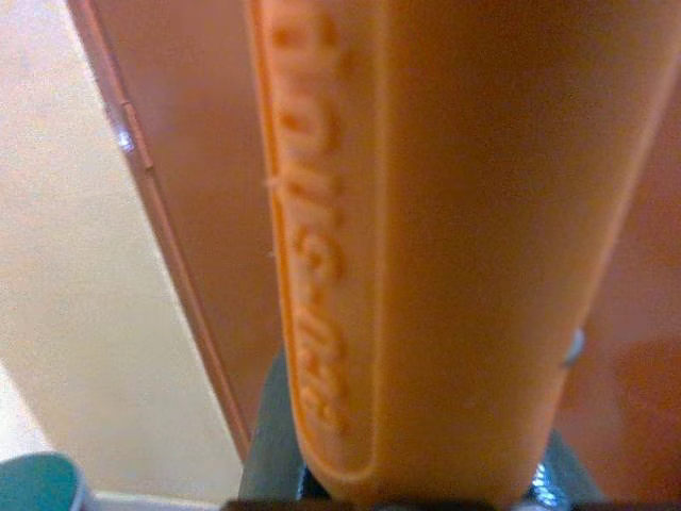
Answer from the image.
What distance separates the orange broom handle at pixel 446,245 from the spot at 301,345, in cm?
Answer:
3 cm.
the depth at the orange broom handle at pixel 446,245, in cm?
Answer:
5 cm.
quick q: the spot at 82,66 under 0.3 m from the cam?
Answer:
No.
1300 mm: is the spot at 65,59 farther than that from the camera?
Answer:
No.
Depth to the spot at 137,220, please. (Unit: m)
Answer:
0.71 m.
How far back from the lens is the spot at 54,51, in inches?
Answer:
24 in.
